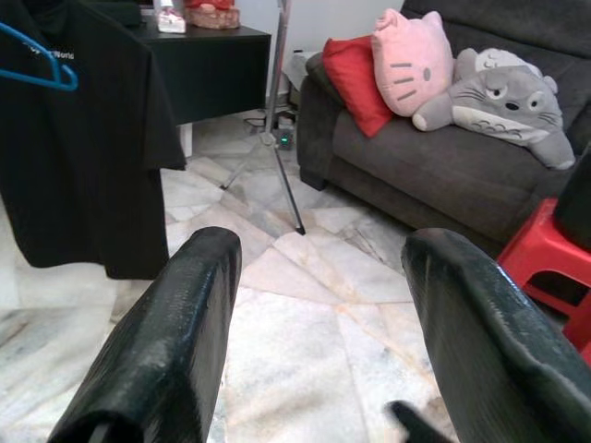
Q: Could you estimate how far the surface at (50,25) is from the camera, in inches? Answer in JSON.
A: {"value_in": 24.1}
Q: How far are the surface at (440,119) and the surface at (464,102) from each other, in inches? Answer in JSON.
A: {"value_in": 3.9}
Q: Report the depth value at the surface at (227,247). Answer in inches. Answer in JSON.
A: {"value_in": 3.5}
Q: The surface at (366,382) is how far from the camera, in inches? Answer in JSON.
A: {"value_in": 37.1}
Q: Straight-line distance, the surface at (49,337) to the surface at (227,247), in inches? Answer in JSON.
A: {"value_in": 40.9}
